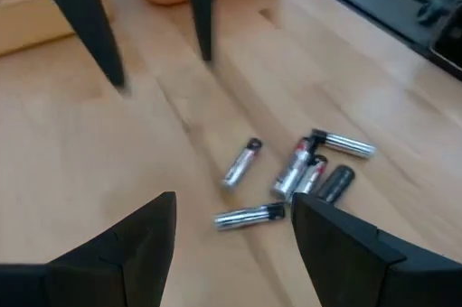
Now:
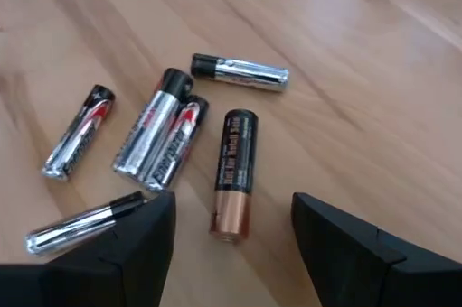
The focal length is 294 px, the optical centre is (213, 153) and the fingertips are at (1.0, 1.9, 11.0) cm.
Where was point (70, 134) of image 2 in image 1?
[238, 163]
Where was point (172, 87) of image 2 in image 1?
[307, 147]
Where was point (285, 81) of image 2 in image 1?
[372, 153]
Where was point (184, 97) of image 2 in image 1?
[313, 153]
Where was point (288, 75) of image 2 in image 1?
[375, 150]
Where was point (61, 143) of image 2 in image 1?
[233, 166]
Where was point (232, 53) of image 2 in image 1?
[335, 132]
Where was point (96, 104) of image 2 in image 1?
[253, 148]
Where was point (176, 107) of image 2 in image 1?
[309, 159]
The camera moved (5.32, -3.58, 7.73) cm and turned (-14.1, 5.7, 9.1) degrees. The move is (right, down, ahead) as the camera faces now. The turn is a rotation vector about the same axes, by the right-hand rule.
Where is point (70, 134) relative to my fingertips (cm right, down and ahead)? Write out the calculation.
Same point in image 1: (238, 163)
Lens distortion: small
Corrected for the turn = (238, 163) rotated by (14.1, -5.7, -9.1) degrees = (204, 88)
Shift in x = 204 - 70 = 134 px
Pixels from centre = 204 - 213 = -9 px
Depth = (focal length * move right - pixels from centre * move ahead) / shift = (294 * 5.32 - (-9) * 7.73) / 134 = (1564.08 - (-69.57)) / 134 = 1633.65 / 134 = 12.2 cm
Right of the camera = (x - centre x) * depth / focal length = (70 - 213) * 12.2 / 294 = -5.9 cm
Down from the camera = (y - centre y) * depth / focal length = (134 - 153) * 12.2 / 294 = -0.8 cm
From the fingertips = (right, down, depth) - fingertips = (-5.9, -0.8, 12.2) - (1.0, 1.9, 11.0) = (-6.9, -2.7, 1.2) cm
If I closed now, would that point be between the fingertips? no
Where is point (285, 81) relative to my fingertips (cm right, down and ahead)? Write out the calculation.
Same point in image 1: (372, 153)
Lens distortion: small
Corrected for the turn = (372, 153) rotated by (14.1, -5.7, -9.1) degrees = (334, 58)
Shift in x = 334 - 285 = 49 px
Pixels from centre = 334 - 213 = 121 px
Depth = (focal length * move right - pixels from centre * move ahead) / shift = (294 * 5.32 - 121 * 7.73) / 49 = (1564.08 - 935.33) / 49 = 628.75 / 49 = 12.8 cm
Right of the camera = (x - centre x) * depth / focal length = (285 - 213) * 12.8 / 294 = 3.1 cm
Down from the camera = (y - centre y) * depth / focal length = (81 - 153) * 12.8 / 294 = -3.1 cm
From the fingertips = (right, down, depth) - fingertips = (3.1, -3.1, 12.8) - (1.0, 1.9, 11.0) = (2.1, -5.0, 1.8) cm
If I closed now, would that point be between the fingertips? no
